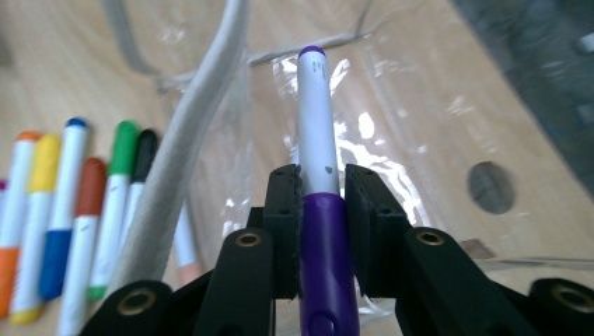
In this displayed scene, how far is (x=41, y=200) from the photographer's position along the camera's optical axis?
8.71 inches

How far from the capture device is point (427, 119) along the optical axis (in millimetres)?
294

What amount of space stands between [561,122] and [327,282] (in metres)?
0.359

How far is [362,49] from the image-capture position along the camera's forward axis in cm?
30.6

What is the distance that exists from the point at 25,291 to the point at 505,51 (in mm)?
477

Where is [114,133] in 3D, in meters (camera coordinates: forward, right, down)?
(0.255, -0.153, -0.029)

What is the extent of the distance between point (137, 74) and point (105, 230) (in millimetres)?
139

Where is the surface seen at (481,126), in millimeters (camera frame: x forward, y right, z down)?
(299, 183, -41)

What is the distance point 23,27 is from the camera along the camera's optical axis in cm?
27.1

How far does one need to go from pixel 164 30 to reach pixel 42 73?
109 millimetres

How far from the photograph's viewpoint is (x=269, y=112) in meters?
0.276

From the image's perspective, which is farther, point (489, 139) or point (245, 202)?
point (489, 139)

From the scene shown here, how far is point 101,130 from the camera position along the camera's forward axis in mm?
254

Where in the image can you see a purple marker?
(315, 132)

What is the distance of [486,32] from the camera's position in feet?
1.089

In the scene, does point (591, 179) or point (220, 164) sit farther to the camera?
point (591, 179)

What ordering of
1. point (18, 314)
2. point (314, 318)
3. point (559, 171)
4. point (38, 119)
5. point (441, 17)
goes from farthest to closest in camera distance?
point (441, 17) → point (559, 171) → point (38, 119) → point (18, 314) → point (314, 318)

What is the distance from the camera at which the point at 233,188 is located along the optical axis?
25.5 centimetres
